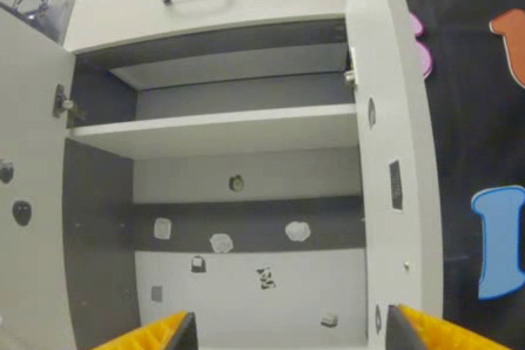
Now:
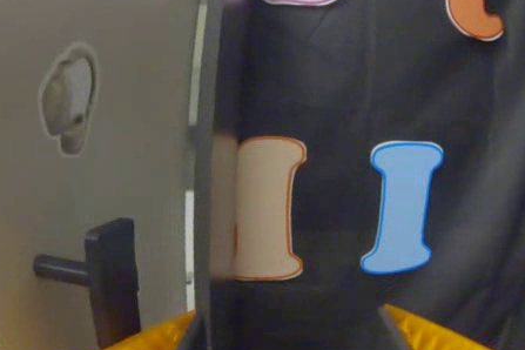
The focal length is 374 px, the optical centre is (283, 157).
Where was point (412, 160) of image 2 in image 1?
[503, 202]
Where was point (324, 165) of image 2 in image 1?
hidden
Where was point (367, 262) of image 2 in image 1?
[478, 291]
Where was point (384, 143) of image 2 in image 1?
[480, 192]
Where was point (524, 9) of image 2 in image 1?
out of view
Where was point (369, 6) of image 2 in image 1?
[450, 78]
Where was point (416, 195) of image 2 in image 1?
[510, 230]
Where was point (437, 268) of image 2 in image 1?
out of view
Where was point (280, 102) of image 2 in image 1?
hidden
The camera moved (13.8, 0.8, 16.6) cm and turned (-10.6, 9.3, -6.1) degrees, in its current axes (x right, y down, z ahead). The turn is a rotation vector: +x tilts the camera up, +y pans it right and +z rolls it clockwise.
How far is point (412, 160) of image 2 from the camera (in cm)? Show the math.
Match in image 1: (503, 202)
Lens distortion: too large to triangulate
Depth by eye ≈ 77.2 cm
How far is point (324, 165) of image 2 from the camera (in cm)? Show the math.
Match in image 1: hidden, so can't triangulate
Depth by eye ≈ 75.6 cm
